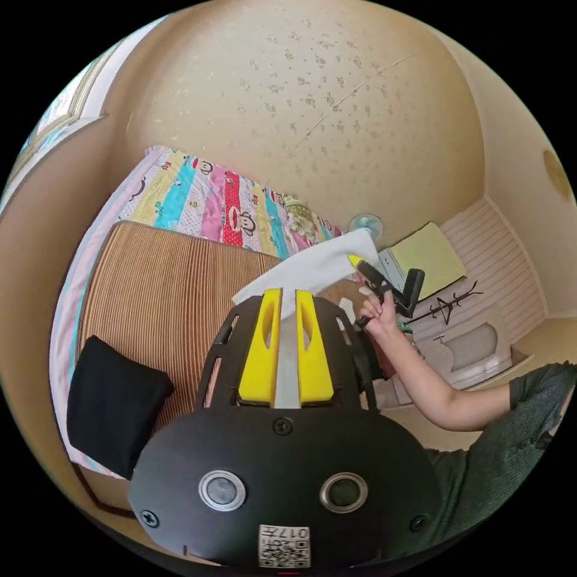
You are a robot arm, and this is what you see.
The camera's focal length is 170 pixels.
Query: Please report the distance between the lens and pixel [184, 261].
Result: approx. 477 mm
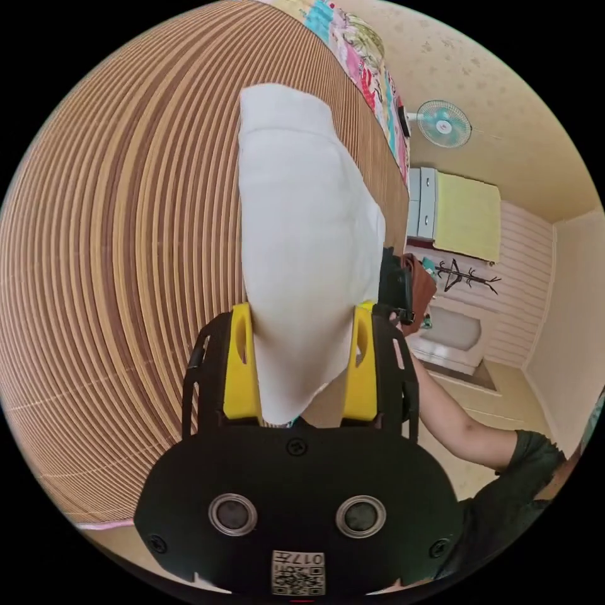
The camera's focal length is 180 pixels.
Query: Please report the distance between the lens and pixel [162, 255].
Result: approx. 91 mm
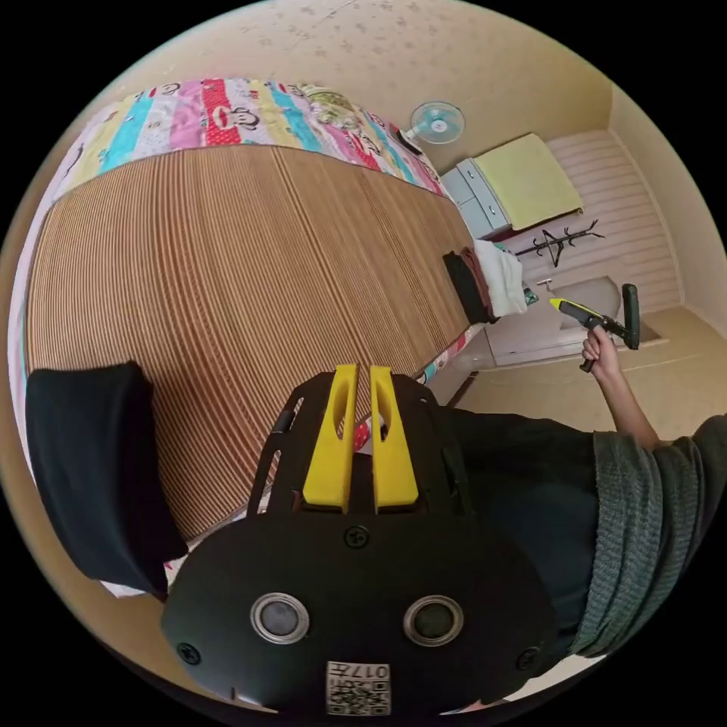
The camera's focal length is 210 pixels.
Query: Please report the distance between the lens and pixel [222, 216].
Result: approx. 257 mm
